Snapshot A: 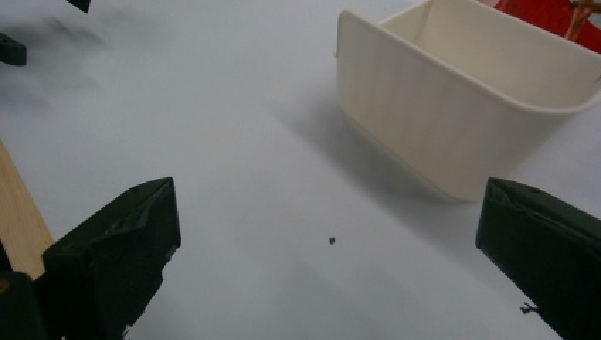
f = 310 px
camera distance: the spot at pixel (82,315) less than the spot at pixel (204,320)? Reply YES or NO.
YES
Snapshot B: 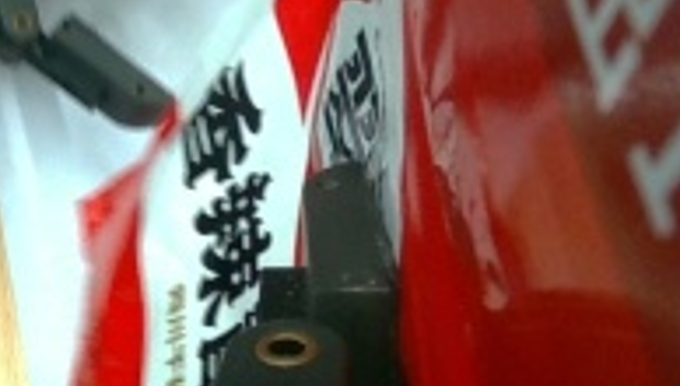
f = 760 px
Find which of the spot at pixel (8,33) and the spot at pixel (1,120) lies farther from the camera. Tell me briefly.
That's the spot at pixel (1,120).
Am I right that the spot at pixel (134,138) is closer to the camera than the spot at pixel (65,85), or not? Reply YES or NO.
NO
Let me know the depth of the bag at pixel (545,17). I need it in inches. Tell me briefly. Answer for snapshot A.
Roughly 8.9 inches.
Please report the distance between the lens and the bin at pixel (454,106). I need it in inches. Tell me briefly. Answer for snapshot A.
I'd estimate 6.1 inches.
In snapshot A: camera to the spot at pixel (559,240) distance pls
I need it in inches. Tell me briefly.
Approximately 2.5 inches.
